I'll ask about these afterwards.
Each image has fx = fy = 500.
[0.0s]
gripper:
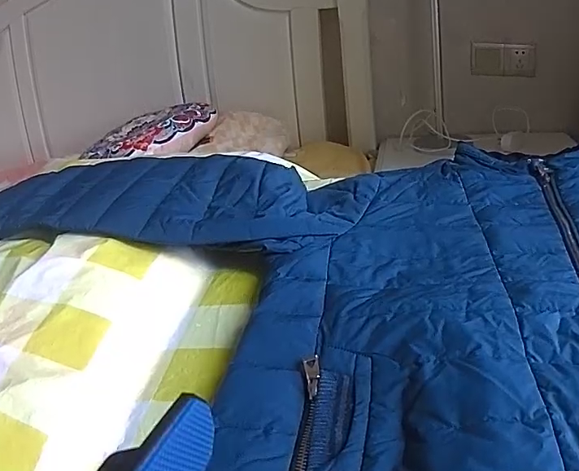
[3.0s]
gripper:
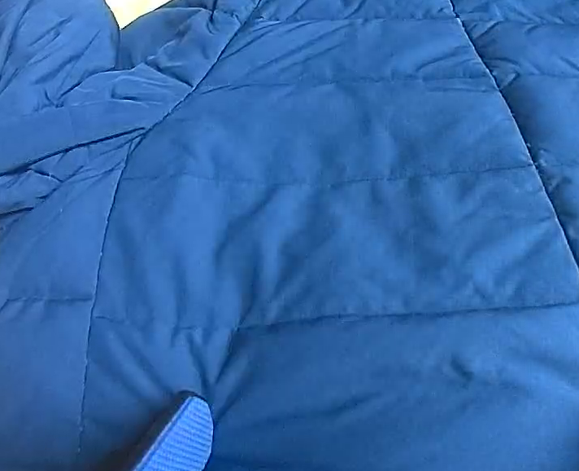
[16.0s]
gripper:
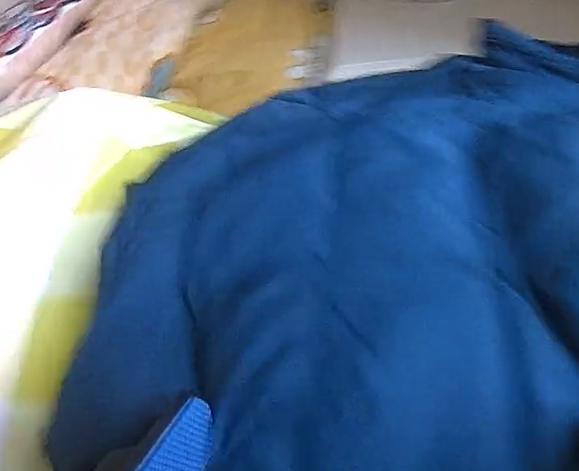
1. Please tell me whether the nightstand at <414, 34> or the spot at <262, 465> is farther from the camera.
the nightstand at <414, 34>
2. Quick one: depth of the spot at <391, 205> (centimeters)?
16.0 centimeters
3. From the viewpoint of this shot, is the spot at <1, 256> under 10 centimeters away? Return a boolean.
false
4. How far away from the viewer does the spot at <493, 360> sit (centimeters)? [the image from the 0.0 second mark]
27.4 centimeters
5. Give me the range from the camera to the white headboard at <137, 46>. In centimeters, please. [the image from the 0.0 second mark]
132.1 centimeters
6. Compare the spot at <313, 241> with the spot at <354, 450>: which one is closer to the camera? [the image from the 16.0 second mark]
the spot at <354, 450>
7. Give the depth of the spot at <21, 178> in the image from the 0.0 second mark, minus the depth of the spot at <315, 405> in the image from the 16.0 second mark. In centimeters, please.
124.8 centimeters
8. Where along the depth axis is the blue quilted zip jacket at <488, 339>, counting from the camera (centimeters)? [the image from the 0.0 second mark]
29.4 centimeters
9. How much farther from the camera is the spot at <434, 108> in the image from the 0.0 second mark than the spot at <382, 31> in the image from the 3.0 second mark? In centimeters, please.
106.6 centimeters
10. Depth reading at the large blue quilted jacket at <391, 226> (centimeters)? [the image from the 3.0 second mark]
14.0 centimeters
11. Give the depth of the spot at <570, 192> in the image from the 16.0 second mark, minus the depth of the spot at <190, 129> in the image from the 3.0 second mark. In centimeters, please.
-4.6 centimeters
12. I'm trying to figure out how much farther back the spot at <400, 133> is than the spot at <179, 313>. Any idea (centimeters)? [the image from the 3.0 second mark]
2.9 centimeters
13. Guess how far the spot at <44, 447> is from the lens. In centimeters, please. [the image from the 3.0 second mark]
11.5 centimeters
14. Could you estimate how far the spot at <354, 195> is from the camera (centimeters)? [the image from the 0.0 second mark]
55.2 centimeters
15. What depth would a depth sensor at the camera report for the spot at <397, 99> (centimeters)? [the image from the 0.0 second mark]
128.7 centimeters
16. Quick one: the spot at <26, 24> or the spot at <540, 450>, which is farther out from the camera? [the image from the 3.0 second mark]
the spot at <26, 24>
